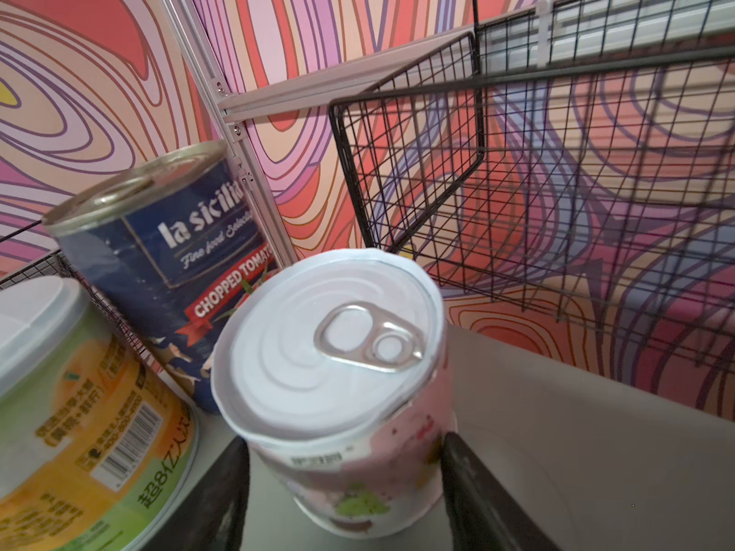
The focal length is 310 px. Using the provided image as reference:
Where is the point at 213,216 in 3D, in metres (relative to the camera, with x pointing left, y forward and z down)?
(0.059, 0.114, -0.021)

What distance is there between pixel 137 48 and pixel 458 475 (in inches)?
23.53

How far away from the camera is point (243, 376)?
0.281 ft

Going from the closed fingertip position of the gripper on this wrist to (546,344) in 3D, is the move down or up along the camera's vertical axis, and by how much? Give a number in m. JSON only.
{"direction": "down", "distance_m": 0.026}

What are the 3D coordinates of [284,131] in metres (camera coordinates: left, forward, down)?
(0.132, 0.472, -0.211)

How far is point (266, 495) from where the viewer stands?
0.122 m

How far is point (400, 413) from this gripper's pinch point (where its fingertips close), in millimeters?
33

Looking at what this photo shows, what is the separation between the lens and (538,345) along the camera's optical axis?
0.396 metres

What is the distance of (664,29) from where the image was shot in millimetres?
172

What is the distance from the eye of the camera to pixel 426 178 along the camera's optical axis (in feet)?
1.203

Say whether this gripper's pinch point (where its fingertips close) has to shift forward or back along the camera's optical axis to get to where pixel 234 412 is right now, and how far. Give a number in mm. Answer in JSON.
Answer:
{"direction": "back", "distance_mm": 17}

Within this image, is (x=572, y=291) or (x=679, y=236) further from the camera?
(x=572, y=291)

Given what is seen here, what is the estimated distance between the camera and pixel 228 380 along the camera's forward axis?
85 mm

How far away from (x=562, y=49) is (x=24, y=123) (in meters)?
0.561

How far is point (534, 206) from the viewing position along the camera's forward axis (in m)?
0.312

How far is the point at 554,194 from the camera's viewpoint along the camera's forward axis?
295mm

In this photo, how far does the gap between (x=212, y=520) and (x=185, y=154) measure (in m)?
0.137

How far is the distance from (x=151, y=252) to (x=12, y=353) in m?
0.047

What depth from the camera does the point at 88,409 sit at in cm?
9.9

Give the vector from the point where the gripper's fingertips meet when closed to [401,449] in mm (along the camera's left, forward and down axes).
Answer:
(-18, -14, -9)

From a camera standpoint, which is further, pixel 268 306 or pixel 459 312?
pixel 459 312

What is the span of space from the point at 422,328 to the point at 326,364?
28mm

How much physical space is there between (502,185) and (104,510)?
1.158 ft

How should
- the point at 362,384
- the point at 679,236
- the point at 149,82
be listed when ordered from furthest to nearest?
the point at 149,82, the point at 679,236, the point at 362,384

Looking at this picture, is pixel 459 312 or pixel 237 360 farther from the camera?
pixel 459 312

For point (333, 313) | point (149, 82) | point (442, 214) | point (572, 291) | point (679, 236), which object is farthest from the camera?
point (149, 82)

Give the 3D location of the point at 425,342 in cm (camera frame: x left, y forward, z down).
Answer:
(-1.5, 8.3, 1.7)
